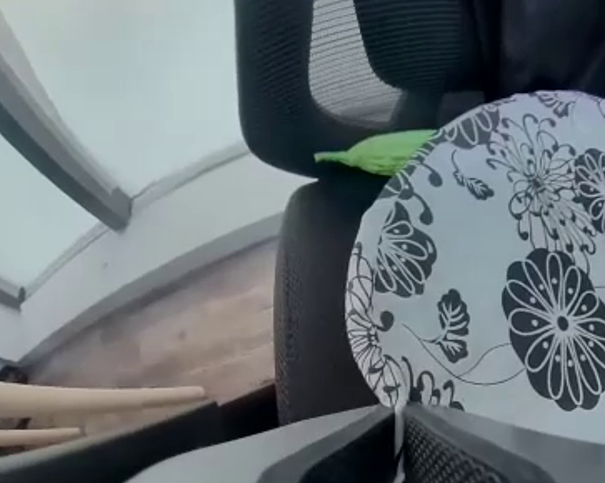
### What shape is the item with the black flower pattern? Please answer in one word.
Round

### distance camera the spot @ column 564, row 270
Measure in millimeters.
101

### the depth at pixel column 357, row 227? Measure in millimeters.
174

### What distance is pixel column 215, row 142 from the camera at? Measure in millimeters.
835

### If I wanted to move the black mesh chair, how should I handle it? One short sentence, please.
Clear any loose items off it first, then move it slowly by its frame.

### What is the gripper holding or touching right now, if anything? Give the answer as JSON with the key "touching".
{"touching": "edge of a pale item with a black floral pattern"}

### Which is nearer to us in this shot, pixel column 190, row 292 or pixel column 405, row 340?
pixel column 405, row 340

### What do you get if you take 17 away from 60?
It's 43.

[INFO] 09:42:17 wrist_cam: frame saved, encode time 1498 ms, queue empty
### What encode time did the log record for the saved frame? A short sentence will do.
The log recorded an encode time of 1498 ms.

